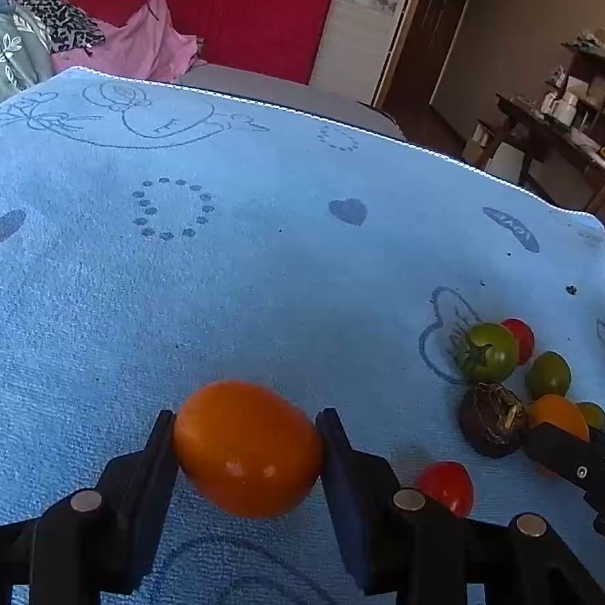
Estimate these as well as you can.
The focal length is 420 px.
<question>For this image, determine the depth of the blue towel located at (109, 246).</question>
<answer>210mm or so.</answer>
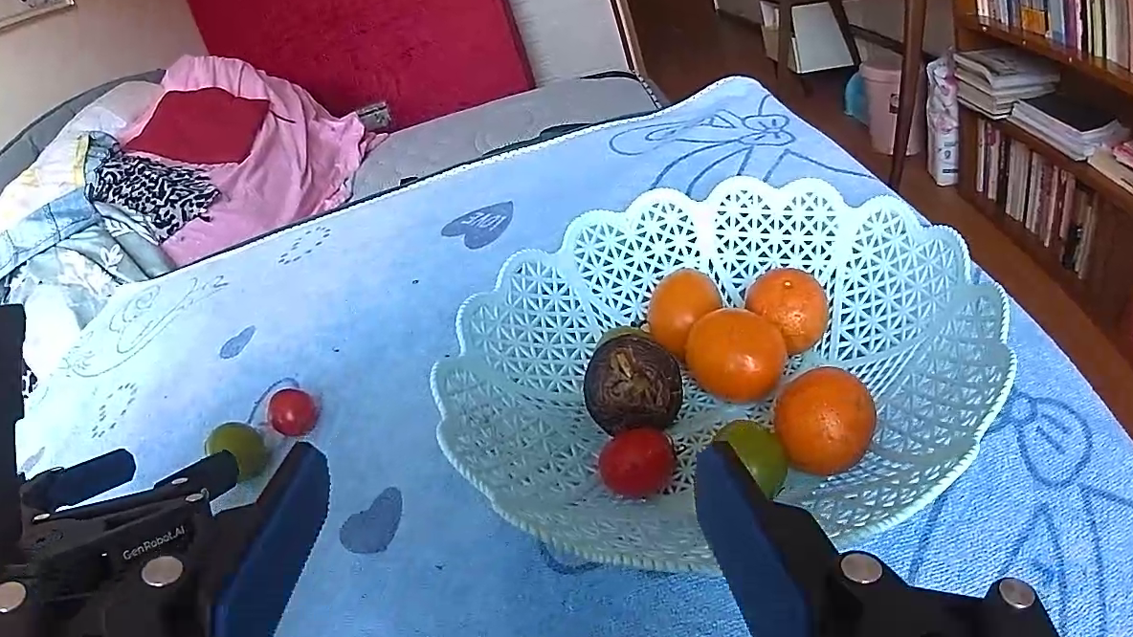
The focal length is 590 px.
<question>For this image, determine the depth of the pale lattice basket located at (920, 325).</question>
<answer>195mm or so.</answer>
